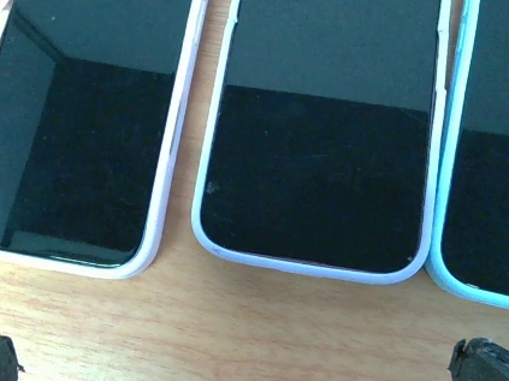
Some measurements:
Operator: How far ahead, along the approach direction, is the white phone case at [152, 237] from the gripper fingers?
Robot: 0.06 metres along the approach axis.
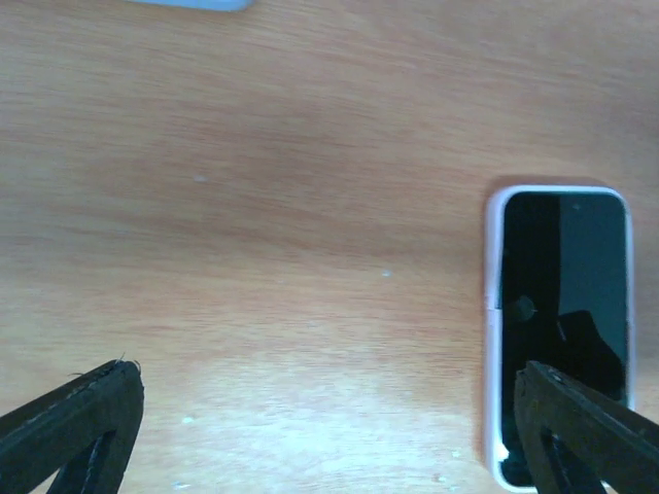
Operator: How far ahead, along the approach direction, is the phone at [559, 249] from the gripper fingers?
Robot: 0.11 metres along the approach axis.
